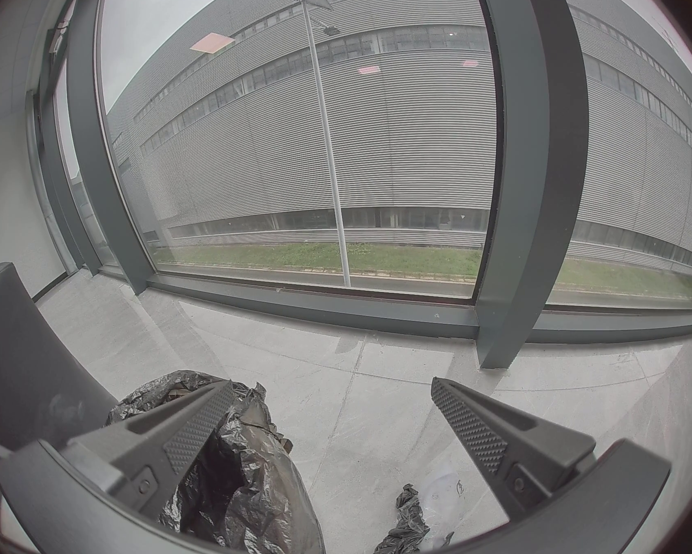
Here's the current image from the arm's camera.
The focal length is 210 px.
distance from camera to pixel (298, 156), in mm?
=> Roughly 431 mm.
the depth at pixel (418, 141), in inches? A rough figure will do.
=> Roughly 14 in.
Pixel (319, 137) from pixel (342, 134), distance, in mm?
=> Roughly 52 mm.
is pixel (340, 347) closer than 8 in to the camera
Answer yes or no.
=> No.
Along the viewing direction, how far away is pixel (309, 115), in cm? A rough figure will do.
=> Roughly 38 cm.
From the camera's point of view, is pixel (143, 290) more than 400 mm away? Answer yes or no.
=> Yes.
